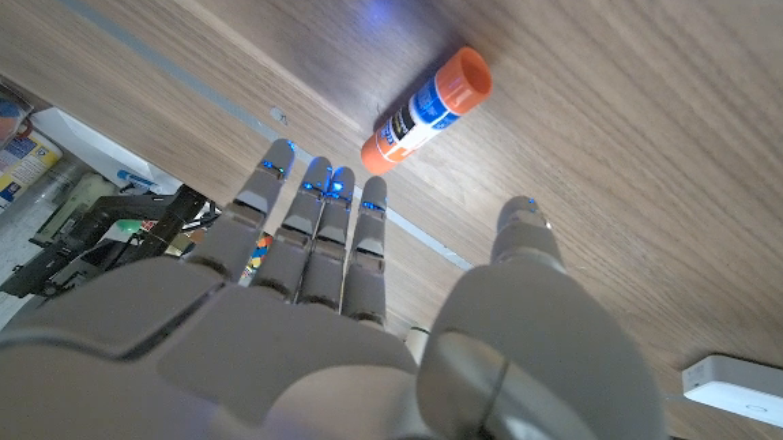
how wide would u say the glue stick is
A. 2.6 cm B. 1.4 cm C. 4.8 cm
A.
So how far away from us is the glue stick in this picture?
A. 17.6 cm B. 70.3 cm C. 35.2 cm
A.
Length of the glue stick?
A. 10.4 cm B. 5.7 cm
A.
